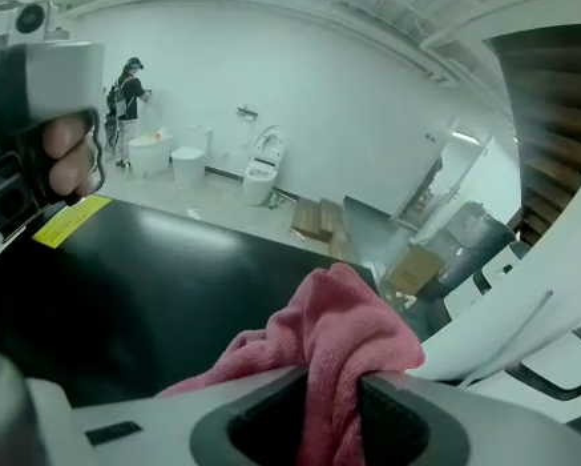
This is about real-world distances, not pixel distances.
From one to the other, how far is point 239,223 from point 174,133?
2064 mm

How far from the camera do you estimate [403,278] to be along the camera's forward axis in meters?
1.699

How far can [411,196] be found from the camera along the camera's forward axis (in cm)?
301.8

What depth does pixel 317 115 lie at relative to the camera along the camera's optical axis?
8.859 feet

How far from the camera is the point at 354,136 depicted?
2.759 m

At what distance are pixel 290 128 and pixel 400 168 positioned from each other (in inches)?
70.19

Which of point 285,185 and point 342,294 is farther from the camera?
point 285,185

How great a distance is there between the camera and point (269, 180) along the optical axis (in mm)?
2830

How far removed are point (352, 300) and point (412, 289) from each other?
201.0cm

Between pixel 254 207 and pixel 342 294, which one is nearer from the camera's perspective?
pixel 342 294

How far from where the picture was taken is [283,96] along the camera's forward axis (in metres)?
2.635

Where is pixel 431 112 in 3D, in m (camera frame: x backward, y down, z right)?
(-2.339, -1.874, 1.942)

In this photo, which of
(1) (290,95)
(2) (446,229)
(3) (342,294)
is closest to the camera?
(3) (342,294)

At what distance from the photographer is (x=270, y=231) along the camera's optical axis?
249.3 cm

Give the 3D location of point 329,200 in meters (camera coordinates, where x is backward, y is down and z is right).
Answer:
(-3.322, -0.554, 0.629)

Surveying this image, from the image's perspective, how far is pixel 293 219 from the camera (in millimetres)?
2722

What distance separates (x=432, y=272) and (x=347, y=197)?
6.568 feet

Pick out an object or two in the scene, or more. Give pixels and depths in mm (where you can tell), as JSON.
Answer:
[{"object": "cloth", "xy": [335, 326], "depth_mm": 97}, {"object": "mini fridge", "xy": [134, 292]}]
